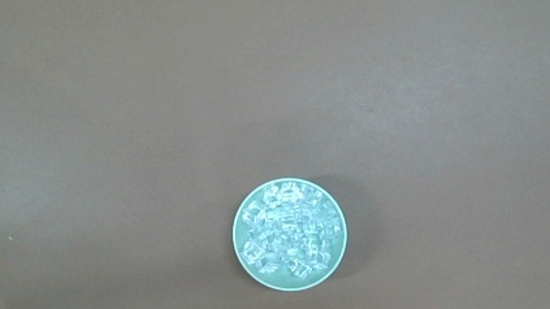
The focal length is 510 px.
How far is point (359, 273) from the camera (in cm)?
65.2
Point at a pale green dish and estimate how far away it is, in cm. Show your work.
Location: (280, 279)
Endpoints: (233, 234), (346, 234)
Span in the image = 346 - 233 = 113 px
Real span ≈ 13.4 cm
Distance from the camera = focal length · real span / span in the image = 510 · 13.4 / 113 = 60.5 cm
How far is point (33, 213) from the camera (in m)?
0.643
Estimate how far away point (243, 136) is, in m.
0.630
